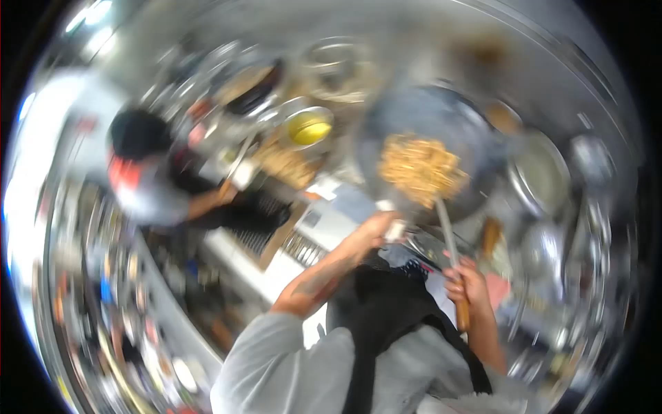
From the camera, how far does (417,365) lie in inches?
8.16

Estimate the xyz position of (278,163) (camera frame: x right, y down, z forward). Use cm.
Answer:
(-20.9, -21.1, 83.4)

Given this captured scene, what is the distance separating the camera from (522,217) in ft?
1.804

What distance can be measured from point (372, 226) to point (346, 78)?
701mm

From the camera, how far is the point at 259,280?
1581 mm

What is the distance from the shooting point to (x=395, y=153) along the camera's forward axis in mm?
623

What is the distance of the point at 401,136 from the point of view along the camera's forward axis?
25.28 inches

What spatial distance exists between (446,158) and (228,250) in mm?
1693

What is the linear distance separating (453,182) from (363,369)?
548 mm

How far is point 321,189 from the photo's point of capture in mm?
768

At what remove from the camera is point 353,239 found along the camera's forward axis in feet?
1.486

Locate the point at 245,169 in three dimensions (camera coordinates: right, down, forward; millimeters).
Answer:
(-368, -197, 855)

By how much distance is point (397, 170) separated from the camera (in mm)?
590

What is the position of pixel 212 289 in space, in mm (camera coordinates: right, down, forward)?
(-843, 534, 1277)

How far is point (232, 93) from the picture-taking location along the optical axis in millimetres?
888
